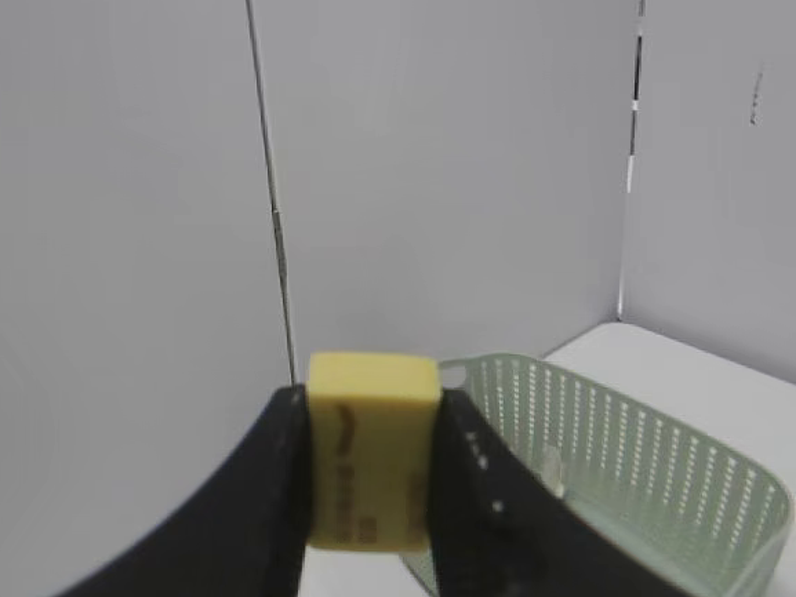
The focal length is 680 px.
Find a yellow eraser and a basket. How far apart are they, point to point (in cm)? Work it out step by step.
Yellow eraser: at (374, 404), depth: about 10.4 cm
Basket: at (695, 509), depth: about 39.2 cm
Difference across the image: about 22.8 cm
Depth difference = 39.2 - 10.4 = 28.8 cm
Distance = sqrt(difference across the image^2 + depth difference^2) = sqrt(22.8^2 + 28.8^2) = 36.7 cm
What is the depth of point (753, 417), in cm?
53.4
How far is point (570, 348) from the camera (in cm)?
64.7
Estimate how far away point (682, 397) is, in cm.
56.3
